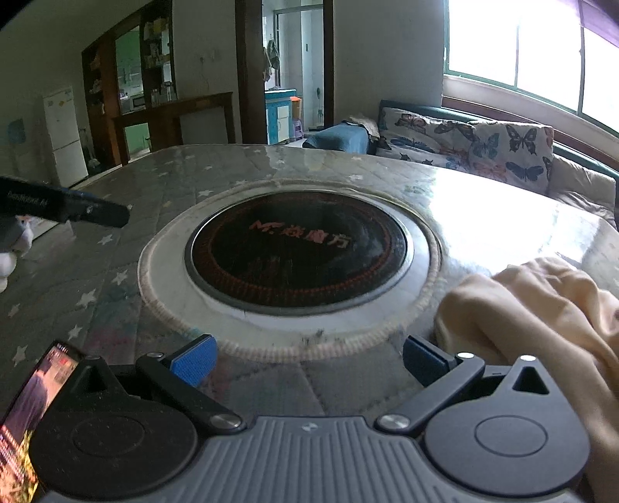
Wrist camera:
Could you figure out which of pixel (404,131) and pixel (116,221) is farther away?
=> Pixel (404,131).
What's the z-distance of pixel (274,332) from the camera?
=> 0.190 m.
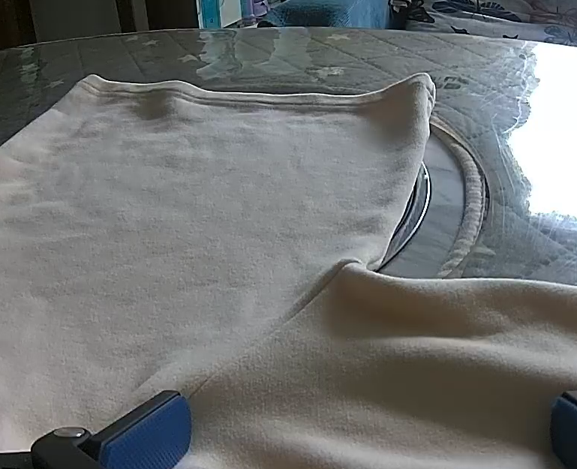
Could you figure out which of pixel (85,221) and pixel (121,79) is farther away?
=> Pixel (121,79).
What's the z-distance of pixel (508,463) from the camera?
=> 0.127 m.
